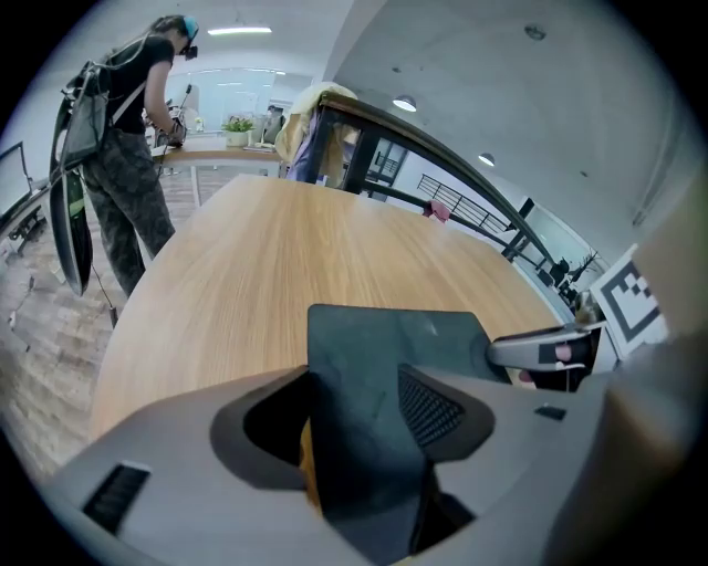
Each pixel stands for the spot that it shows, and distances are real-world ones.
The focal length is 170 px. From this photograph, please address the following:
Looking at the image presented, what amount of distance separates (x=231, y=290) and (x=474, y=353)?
0.747ft

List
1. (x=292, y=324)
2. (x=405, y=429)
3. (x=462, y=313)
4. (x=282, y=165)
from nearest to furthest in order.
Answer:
1. (x=405, y=429)
2. (x=292, y=324)
3. (x=462, y=313)
4. (x=282, y=165)

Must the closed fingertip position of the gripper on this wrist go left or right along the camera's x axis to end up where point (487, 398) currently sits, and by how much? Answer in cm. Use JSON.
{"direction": "right", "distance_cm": 3.8}

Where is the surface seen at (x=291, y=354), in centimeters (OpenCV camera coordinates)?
(-4.4, 4.9, 10.7)

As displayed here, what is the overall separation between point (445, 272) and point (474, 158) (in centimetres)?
644.0

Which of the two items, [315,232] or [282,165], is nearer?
[315,232]

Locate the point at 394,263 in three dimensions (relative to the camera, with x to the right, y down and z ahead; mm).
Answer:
(58, -30, 239)

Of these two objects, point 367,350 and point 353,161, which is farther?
point 353,161

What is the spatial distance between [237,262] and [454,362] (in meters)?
0.221

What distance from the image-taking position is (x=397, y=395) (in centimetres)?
10.0

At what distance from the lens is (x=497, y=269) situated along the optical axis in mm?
466

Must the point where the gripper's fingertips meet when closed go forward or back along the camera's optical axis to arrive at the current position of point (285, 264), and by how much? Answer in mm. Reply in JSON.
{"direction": "forward", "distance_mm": 55}

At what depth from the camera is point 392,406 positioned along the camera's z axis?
9.6 centimetres

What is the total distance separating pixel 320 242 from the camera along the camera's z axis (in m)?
0.214

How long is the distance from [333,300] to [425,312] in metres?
0.103

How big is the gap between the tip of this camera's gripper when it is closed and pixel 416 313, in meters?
0.078

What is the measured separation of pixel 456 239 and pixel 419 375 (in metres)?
0.559

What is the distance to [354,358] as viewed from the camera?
0.108m

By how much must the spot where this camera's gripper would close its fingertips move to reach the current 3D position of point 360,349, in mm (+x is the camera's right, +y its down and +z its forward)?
(-4, -7, 3)

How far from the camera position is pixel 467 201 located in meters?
4.791

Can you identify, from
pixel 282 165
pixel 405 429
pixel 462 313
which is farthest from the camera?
pixel 282 165

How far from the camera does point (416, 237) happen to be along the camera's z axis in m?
0.359

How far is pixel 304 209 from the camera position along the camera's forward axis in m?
0.272

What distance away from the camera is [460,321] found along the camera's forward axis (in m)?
0.154

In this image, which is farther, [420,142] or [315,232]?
[420,142]

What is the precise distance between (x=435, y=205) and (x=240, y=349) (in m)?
0.791

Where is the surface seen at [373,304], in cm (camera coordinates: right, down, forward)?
(1.9, 2.1, 16.7)
